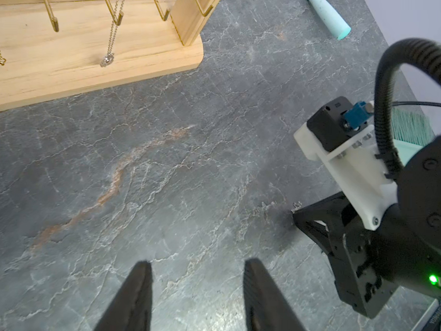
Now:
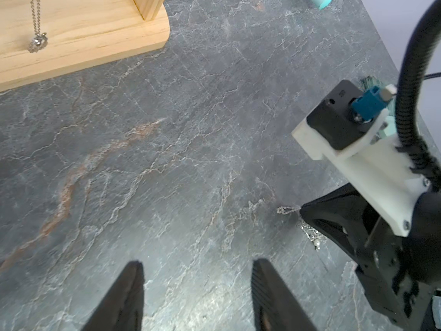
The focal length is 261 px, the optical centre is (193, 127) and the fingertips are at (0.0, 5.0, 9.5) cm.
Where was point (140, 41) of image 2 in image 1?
[179, 62]
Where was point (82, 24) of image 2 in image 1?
[136, 47]
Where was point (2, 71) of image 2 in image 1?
[78, 79]
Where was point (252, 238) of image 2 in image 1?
[263, 233]
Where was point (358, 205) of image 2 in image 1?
[341, 204]
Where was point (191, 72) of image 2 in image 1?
[218, 89]
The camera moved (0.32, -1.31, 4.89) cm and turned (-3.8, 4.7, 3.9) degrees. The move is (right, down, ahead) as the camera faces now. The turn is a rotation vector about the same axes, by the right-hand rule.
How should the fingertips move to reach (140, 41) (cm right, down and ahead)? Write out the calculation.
In image 1: (179, 62)
Lens distortion: small
With the camera's turn undone = (179, 62) rotated by (3.8, -4.7, -3.9) degrees = (152, 45)
Disparity in x = 152 − 140 = 12 px
Pixels from centre = 152 − 193 = -41 px
Depth = (focal length × move right − pixels from centre × move ahead) ÷ disparity = (261 × 0.32 − (-41) × 4.89) ÷ 12 = (83.52 − (-200.49)) ÷ 12 = 284.01 ÷ 12 = 23.7 cm
Right of the camera ≈ -4.8 cm
Down from the camera ≈ -7.3 cm
From the fingertips = (right, down, depth) − fingertips = (-4.8, -7.3, 23.7) − (0.0, 5.0, 9.5) = (-4.8, -12.3, 14.2) cm
Would closing now pinch that exact spot? no
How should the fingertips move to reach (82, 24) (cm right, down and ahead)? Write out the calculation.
In image 1: (136, 47)
Lens distortion: small
With the camera's turn undone = (136, 47) rotated by (3.8, -4.7, -3.9) degrees = (105, 31)
Disparity in x = 105 − 82 = 23 px
Pixels from centre = 105 − 193 = -88 px
Depth = (focal length × move right − pixels from centre × move ahead) ÷ disparity = (261 × 0.32 − (-88) × 4.89) ÷ 23 = (83.52 − (-430.32)) ÷ 23 = 513.84 ÷ 23 = 22.3 cm
Right of the camera ≈ -9.5 cm
Down from the camera ≈ -8.2 cm
From the fingertips = (right, down, depth) − fingertips = (-9.5, -8.2, 22.3) − (0.0, 5.0, 9.5) = (-9.5, -13.2, 12.8) cm
Would closing now pinch that exact spot? no
